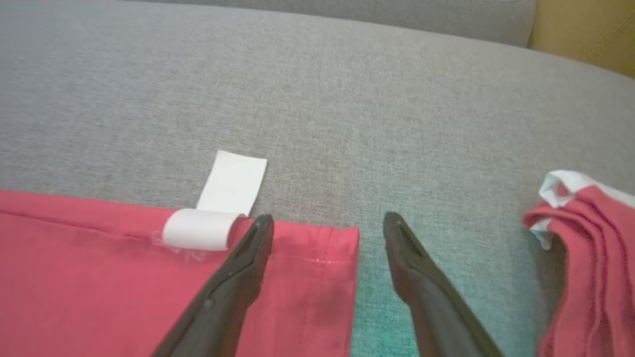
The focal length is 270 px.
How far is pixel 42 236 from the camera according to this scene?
11.3cm

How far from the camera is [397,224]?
96 millimetres

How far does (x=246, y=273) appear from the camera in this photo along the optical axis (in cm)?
8.0

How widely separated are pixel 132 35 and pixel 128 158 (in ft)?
0.365

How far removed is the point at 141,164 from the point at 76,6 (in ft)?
0.625

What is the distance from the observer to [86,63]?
0.175 m

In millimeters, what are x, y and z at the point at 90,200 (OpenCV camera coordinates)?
(-101, 10, 120)

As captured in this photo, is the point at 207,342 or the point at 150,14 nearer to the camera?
the point at 207,342

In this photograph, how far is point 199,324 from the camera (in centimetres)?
6.3

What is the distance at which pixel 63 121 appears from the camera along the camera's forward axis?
148 millimetres

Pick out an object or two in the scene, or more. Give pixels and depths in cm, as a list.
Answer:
- white fabric tag (229,184): 13.4 cm

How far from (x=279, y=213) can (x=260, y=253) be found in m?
0.041

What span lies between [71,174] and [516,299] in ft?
0.718

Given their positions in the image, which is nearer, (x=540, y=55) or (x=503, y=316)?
(x=503, y=316)

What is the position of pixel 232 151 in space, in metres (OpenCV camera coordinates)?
(-0.044, -0.014, 0.144)

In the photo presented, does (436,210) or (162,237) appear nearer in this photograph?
(162,237)

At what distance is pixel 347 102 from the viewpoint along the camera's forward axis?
16.8cm

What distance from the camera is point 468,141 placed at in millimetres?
159
